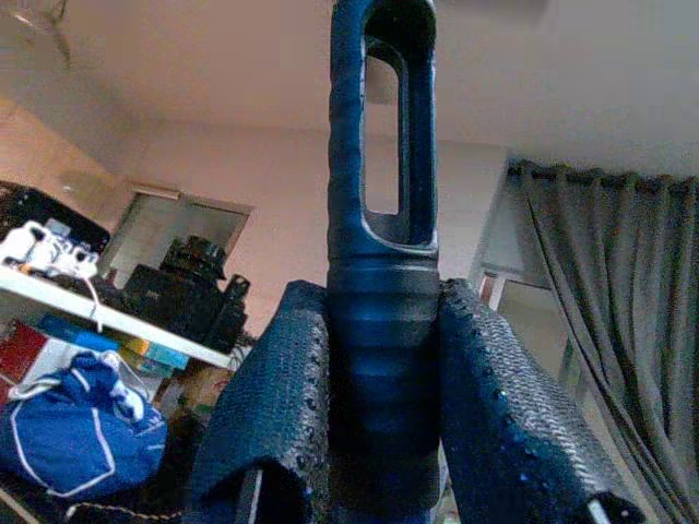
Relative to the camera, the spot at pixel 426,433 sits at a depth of 0.083 meters.
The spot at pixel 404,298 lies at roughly 0.082 meters from the camera.
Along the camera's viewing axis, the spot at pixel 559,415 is 0.057 meters out.
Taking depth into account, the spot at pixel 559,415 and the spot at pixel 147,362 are 1.154 meters apart.
